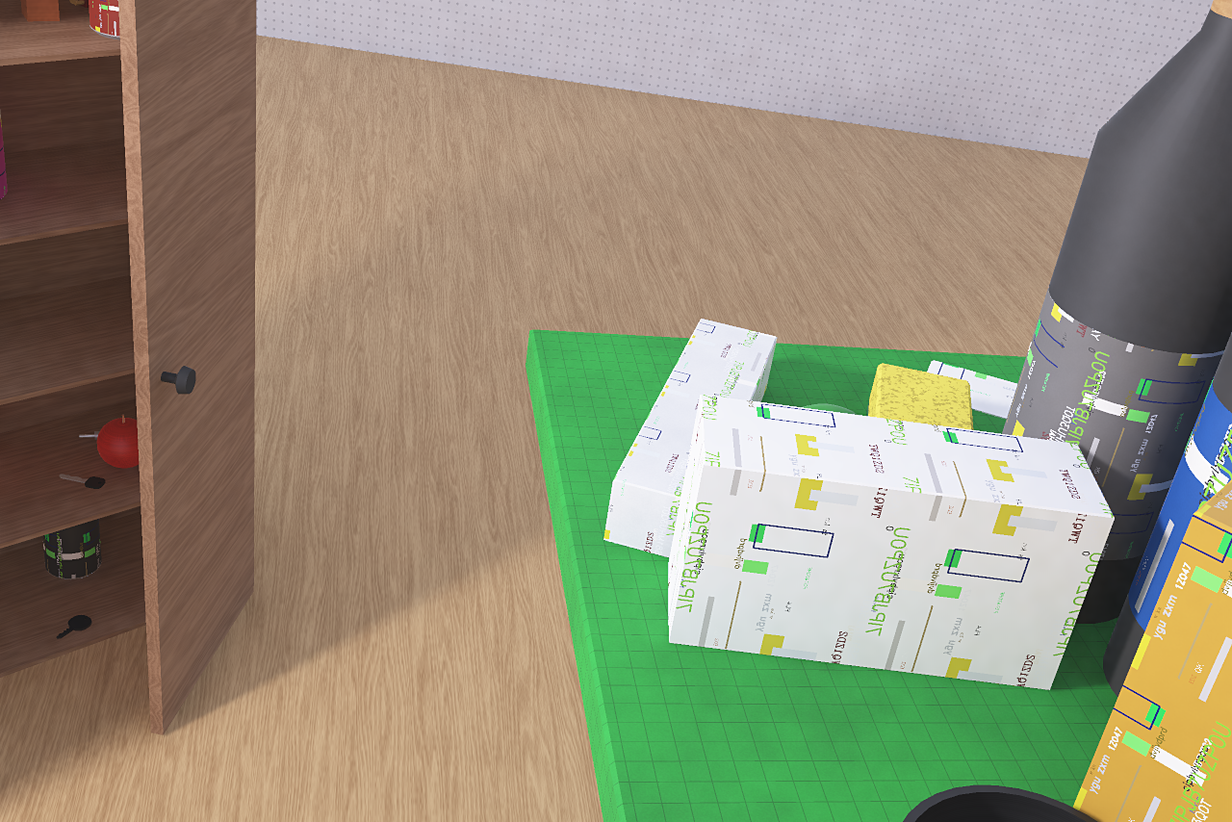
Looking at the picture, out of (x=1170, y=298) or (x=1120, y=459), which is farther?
(x=1120, y=459)

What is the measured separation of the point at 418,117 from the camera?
3395 millimetres

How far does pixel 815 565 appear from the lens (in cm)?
62.0

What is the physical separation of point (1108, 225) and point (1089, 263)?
0.020 m

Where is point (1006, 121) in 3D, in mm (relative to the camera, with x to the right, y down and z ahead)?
(1067, -791, 3805)

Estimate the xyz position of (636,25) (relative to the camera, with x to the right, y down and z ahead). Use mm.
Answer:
(56, -1034, 3732)

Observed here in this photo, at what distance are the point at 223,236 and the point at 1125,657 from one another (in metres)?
1.049

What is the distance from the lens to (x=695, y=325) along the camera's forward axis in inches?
102.40

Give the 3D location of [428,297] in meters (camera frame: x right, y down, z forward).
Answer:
(-0.343, -0.207, 2.553)

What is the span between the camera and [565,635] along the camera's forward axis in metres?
1.772

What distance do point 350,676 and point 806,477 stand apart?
1.165 metres

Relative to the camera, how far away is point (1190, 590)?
391 mm

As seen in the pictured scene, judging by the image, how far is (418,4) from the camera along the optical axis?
3737mm

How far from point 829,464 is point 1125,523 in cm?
16.8

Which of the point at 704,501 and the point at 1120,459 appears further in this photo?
the point at 1120,459

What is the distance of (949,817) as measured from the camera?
435 millimetres

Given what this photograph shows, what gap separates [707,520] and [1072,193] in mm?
3215

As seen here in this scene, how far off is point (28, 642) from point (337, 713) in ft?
1.228

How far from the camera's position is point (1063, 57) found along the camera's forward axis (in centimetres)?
371.1

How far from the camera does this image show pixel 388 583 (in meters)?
1.815
